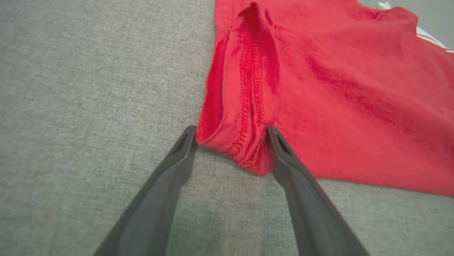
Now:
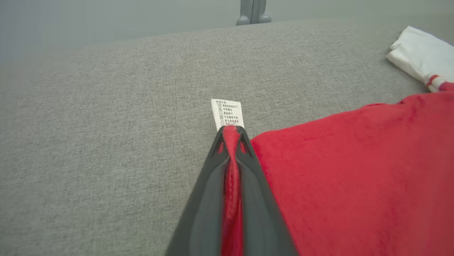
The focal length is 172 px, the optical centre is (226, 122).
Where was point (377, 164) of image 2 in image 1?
[380, 72]
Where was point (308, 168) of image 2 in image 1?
[336, 52]
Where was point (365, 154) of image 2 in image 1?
[374, 64]
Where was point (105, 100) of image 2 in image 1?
out of view
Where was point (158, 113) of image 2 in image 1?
out of view
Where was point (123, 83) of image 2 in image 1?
out of view
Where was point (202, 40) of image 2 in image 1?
out of view
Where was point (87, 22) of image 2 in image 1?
out of view
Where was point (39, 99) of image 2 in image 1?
out of view
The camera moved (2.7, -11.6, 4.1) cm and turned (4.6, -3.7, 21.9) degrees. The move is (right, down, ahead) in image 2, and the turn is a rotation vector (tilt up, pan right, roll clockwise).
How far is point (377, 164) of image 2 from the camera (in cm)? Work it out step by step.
Same point in image 1: (380, 72)
Lens distortion: too large to triangulate
Depth by eye ≈ 11.3 cm
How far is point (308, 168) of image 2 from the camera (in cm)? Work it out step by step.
Same point in image 1: (336, 52)
Lens distortion: small
With the camera's turn undone = (336, 52) rotated by (-4.6, 3.7, -21.9) degrees = (315, 27)
Parallax in y = 27 - 168 = -141 px
Pixels from centre = 27 - 122 = -95 px
Depth = (focal length × move down - pixels from centre × move ahead) / parallax = (172 × (-11.6) - (-95) × 4.1) / (-141) = (-1995.2 - (-389.5)) / (-141) = -1605.7 / (-141) = 11.4 cm
